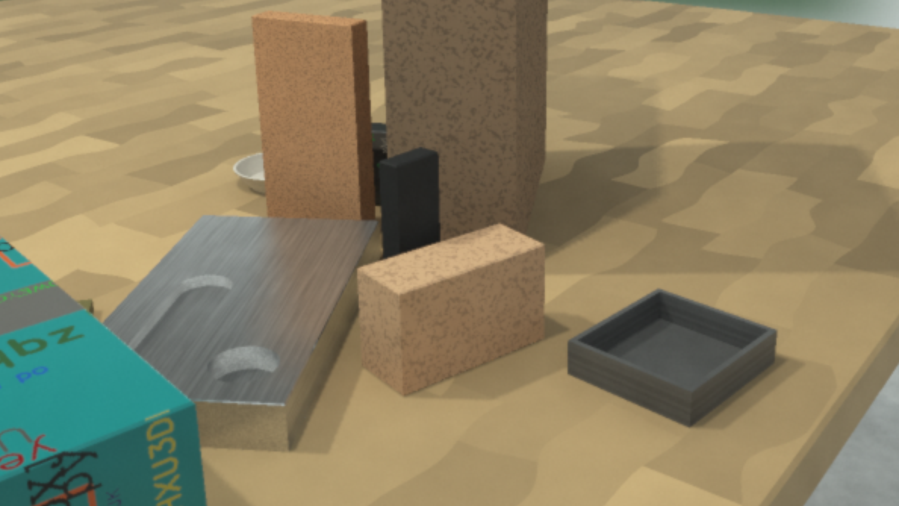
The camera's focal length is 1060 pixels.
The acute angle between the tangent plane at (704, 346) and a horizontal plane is 0 degrees.
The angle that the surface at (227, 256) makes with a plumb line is 90 degrees.
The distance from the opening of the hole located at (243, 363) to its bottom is 0.01 m.
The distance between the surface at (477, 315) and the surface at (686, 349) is 0.09 m.
